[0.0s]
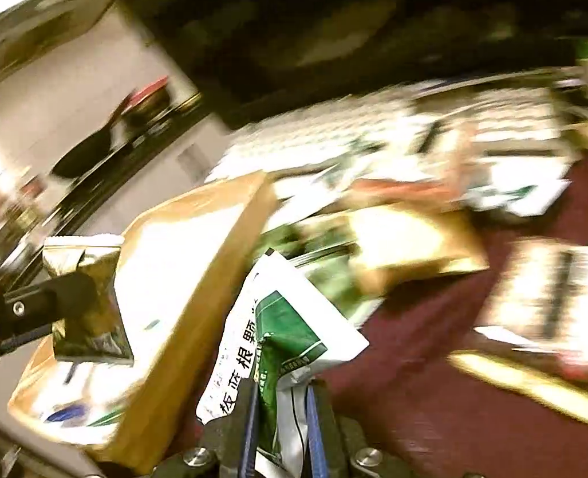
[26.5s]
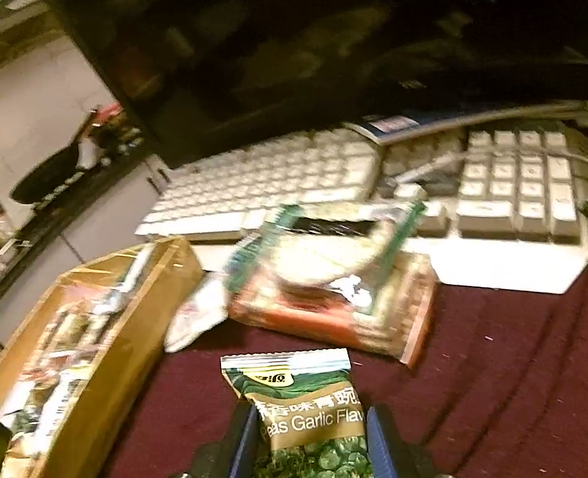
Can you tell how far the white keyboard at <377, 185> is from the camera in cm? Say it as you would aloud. Twenty-six centimetres.
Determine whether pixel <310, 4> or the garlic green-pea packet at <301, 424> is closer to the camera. The garlic green-pea packet at <301, 424>.
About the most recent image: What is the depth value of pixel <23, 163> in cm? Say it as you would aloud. One hundred twenty-one centimetres.
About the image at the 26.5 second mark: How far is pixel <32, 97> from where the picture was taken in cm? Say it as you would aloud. One hundred twenty-three centimetres.
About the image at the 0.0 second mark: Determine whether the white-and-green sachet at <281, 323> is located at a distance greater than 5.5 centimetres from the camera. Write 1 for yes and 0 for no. 1
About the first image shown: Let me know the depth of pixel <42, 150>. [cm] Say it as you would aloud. One hundred twenty-two centimetres.
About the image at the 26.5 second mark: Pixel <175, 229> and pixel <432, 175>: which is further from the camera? Pixel <175, 229>.
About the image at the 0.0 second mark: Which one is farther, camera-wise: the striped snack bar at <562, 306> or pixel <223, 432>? The striped snack bar at <562, 306>.
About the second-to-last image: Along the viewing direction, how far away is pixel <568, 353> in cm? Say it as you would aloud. Eleven centimetres.
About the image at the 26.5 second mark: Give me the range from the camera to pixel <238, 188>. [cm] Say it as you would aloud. Thirty-five centimetres.
